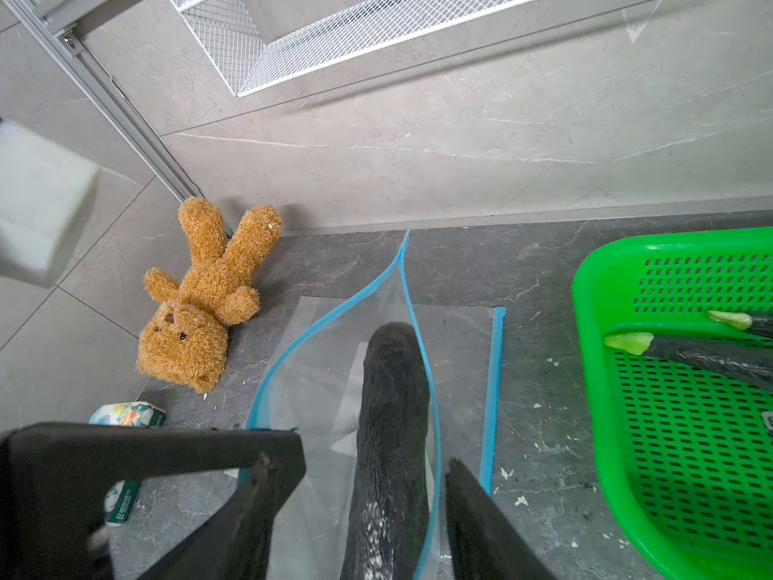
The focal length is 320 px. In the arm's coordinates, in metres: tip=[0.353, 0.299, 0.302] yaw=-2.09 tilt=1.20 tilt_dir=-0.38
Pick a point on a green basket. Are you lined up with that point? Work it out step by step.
Green basket: at (723, 510)
Where the gripper would land, going straight down: (467, 558)
Offset right in the picture ≈ 0.206 m
Offset up in the picture ≈ 0.025 m
Picture right, in the arm's axes = (cos(yaw), sin(yaw)) = (cos(-2.09), sin(-2.09)) = (-0.496, -0.868)
Picture up, in the arm's axes = (-sin(yaw), cos(yaw)) = (0.868, -0.496)
Move = offset right · picture right + offset up · picture up = 0.206 · (-0.496, -0.868) + 0.025 · (0.868, -0.496) = (-0.080, -0.191) m
New position = tip + move = (0.353, 0.299) + (-0.080, -0.191) = (0.273, 0.108) m
Distance to move = √((-0.080)² + (-0.191)²) = 0.207 m
Lined up (within 0.02 m)? 0.207 ≥ 0.02, so no
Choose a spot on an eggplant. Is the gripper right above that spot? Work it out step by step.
Eggplant: at (743, 367)
Where the gripper would land, going straight down: (467, 558)
Offset right in the picture ≈ 0.261 m
Offset up in the picture ≈ 0.117 m
Picture right, in the arm's axes = (cos(yaw), sin(yaw)) = (cos(-2.09), sin(-2.09)) = (-0.496, -0.868)
Picture up, in the arm's axes = (-sin(yaw), cos(yaw)) = (0.868, -0.496)
Move = offset right · picture right + offset up · picture up = 0.261 · (-0.496, -0.868) + 0.117 · (0.868, -0.496) = (-0.028, -0.285) m
New position = tip + move = (0.353, 0.299) + (-0.028, -0.285) = (0.325, 0.014) m
Distance to move = √((-0.028)² + (-0.285)²) = 0.286 m
Lined up (within 0.02 m)? 0.286 ≥ 0.02, so no
